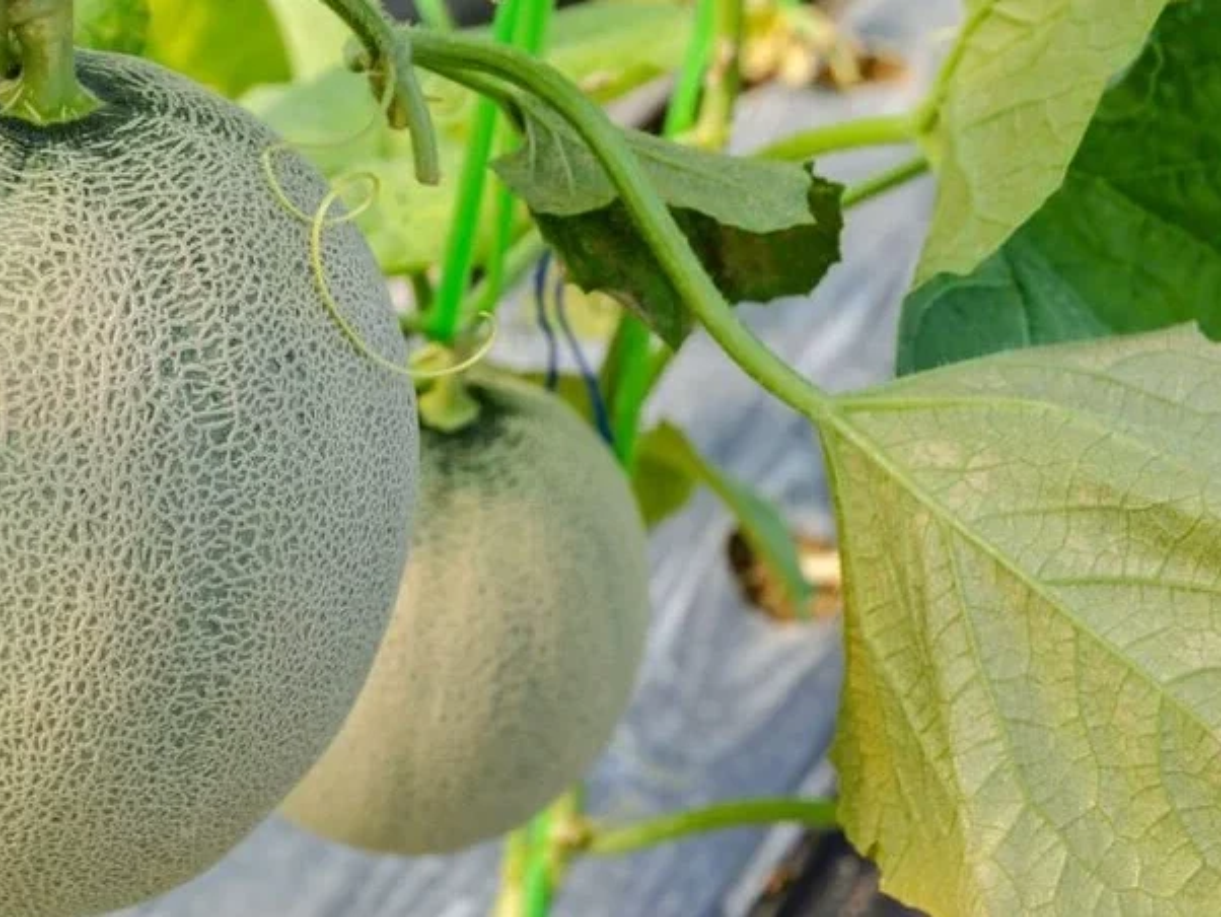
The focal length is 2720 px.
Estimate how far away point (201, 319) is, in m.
0.48
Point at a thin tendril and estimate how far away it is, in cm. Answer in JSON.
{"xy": [347, 216], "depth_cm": 51.7}
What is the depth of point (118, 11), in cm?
64.4
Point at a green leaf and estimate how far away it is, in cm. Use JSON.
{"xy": [704, 203], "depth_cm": 60.4}
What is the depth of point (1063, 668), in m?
0.56
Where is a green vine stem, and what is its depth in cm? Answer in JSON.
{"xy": [635, 199], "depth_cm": 56.8}
